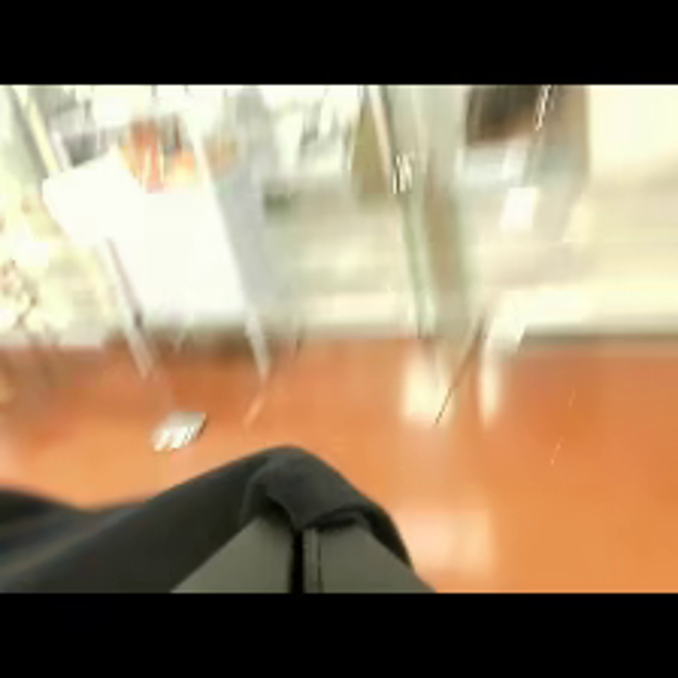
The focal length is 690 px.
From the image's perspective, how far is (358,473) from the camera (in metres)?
2.063
